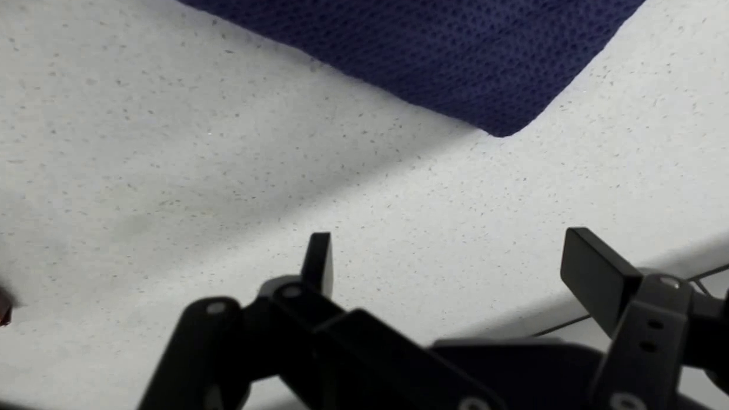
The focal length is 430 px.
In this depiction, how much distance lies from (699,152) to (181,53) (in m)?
0.36

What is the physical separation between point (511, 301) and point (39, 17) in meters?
0.44

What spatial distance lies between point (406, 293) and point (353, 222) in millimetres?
120

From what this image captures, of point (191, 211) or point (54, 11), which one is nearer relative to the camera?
point (54, 11)

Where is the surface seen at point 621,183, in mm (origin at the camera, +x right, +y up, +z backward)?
(201, 17, -338)

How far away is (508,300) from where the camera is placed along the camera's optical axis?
452 millimetres

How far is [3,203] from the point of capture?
25.5cm

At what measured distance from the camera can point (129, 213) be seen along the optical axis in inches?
10.91

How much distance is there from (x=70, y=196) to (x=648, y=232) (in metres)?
0.46

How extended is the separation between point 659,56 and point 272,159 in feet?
0.79

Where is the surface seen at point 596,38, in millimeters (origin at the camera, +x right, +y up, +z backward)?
(115, 83, -213)

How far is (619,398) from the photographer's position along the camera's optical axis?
7.0 cm

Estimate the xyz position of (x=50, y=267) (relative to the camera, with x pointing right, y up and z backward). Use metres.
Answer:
(-0.219, -0.044, -0.302)

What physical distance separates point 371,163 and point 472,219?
0.11 meters

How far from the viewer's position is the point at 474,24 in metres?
0.20

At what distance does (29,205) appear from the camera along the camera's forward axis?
259 mm

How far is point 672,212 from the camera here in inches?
14.96

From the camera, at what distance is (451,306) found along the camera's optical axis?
17.29 inches

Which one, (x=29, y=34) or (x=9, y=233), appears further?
(x=9, y=233)

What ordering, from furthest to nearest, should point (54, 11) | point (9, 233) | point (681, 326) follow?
point (9, 233) > point (54, 11) > point (681, 326)

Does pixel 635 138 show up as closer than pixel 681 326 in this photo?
No

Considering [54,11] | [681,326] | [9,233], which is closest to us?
[681,326]

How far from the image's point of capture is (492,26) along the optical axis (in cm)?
20.2
